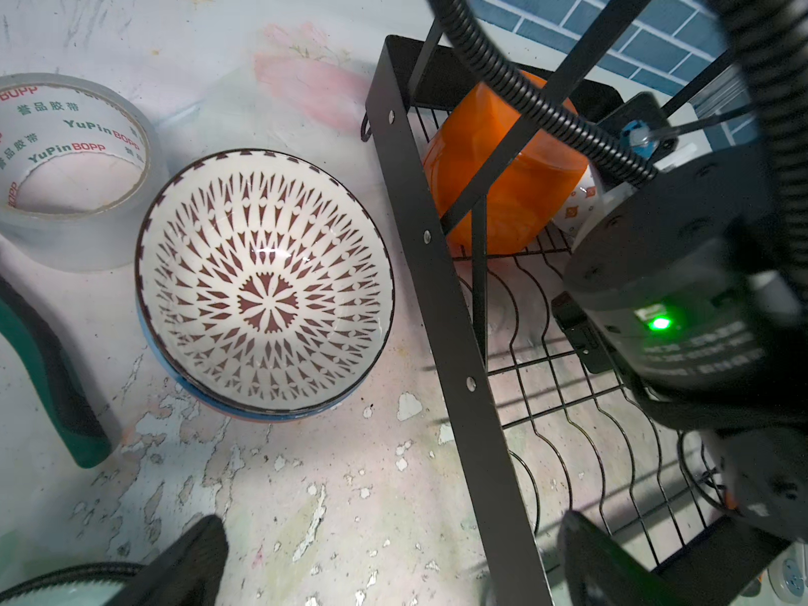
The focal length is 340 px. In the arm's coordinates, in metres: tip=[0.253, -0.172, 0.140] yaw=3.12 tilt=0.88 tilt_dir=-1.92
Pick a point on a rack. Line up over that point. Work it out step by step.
Rack: pixel (551, 425)
Where the gripper would land: (305, 494)
Gap right in the picture: about 0.201 m
Gap up in the picture: about 0.044 m
Picture right, in the arm's axes = (cos(yaw), sin(yaw)) = (cos(3.12), sin(3.12)) = (-1.000, 0.022)
Picture up, in the arm's axes = (-sin(yaw), cos(yaw)) = (-0.022, -1.000)
Move = gap right * picture right + gap up * picture up = 0.201 * (-1.000, 0.022) + 0.044 * (-0.022, -1.000) = (-0.202, -0.040) m
Goal = tip + move = (0.253, -0.172) + (-0.202, -0.040) = (0.051, -0.212) m
Distance to move = sqrt((-0.202)^2 + (-0.040)^2) = 0.206 m
Already lined up (within 0.02 m)? 0.206 >= 0.02, so no
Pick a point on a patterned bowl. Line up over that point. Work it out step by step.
Patterned bowl: pixel (265, 279)
Where the gripper would land: (305, 494)
Gap right in the picture: about -0.039 m
Gap up in the picture: about 0.109 m
Picture right, in the arm's axes = (cos(yaw), sin(yaw)) = (cos(3.12), sin(3.12)) = (-1.000, 0.022)
Picture up, in the arm's axes = (-sin(yaw), cos(yaw)) = (-0.022, -1.000)
Move = gap right * picture right + gap up * picture up = -0.039 * (-1.000, 0.022) + 0.109 * (-0.022, -1.000) = (0.037, -0.110) m
Goal = tip + move = (0.253, -0.172) + (0.037, -0.110) = (0.290, -0.282) m
Distance to move = sqrt(0.037^2 + (-0.110)^2) = 0.116 m
Already lined up (within 0.02 m)? 0.116 >= 0.02, so no
